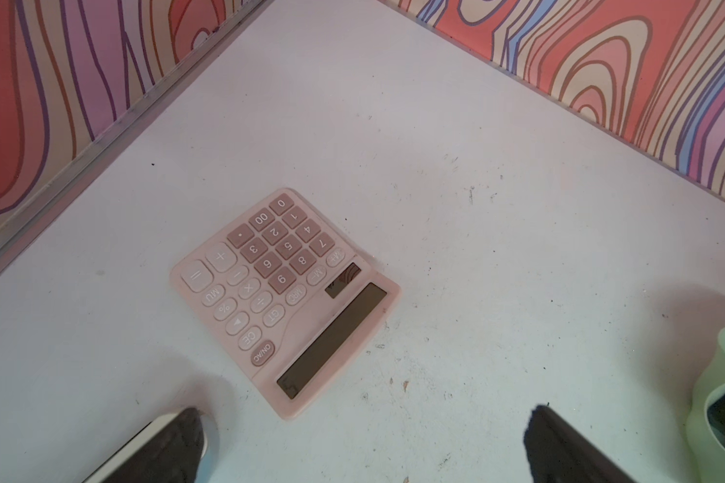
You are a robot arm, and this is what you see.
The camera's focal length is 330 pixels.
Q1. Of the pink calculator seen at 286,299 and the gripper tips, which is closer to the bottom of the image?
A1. The gripper tips are nearer the bottom of the image than the pink calculator seen at 286,299.

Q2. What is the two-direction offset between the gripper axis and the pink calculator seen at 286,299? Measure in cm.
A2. It's 5.4cm left and 5.9cm down.

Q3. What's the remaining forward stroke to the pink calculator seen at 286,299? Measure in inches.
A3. About 5.6in, forward only.

